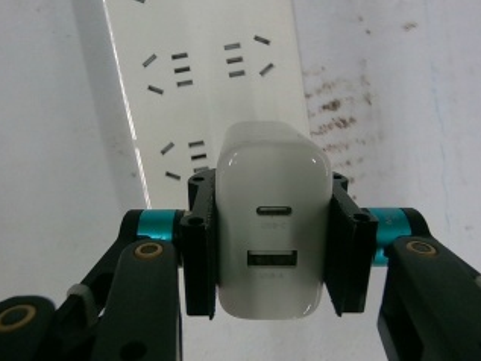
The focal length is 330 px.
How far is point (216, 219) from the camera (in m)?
0.091
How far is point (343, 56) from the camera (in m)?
0.183
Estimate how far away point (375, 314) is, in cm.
20.5
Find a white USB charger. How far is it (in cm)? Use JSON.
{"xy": [273, 225], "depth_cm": 8.8}
